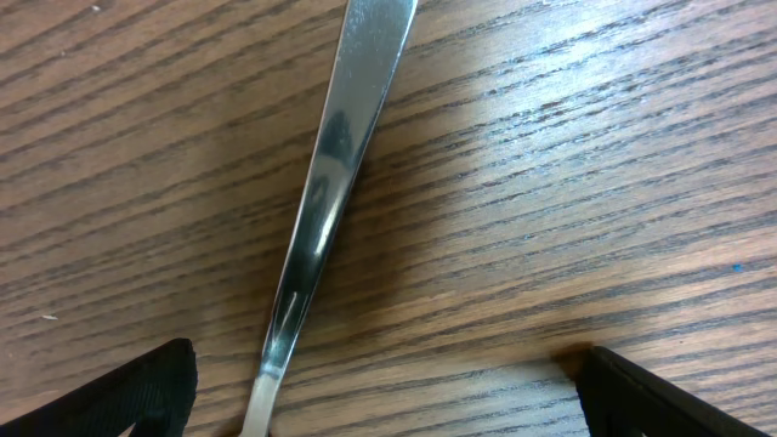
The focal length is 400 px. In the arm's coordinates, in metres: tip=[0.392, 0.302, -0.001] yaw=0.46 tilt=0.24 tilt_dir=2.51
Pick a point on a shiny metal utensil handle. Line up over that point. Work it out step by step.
Shiny metal utensil handle: at (376, 24)
Where the gripper would land: (388, 343)
Error right in the image ≈ -0.003 m
Error up in the image ≈ 0.076 m
Image right, in the arm's axes = (cos(yaw), sin(yaw)) = (cos(0.46), sin(0.46)) = (0.896, 0.444)
Image up, in the arm's axes = (-sin(yaw), cos(yaw)) = (-0.444, 0.896)
Move = error right · image right + error up · image up = -0.003 · (0.896, 0.444) + 0.076 · (-0.444, 0.896) = (-0.036, 0.067) m
Target = tip + move = (0.392, 0.302) + (-0.036, 0.067) = (0.356, 0.369) m
Distance to move = √((-0.036)² + 0.067²) = 0.076 m
Already lined up (within 0.02 m)? 0.076 ≥ 0.02, so no
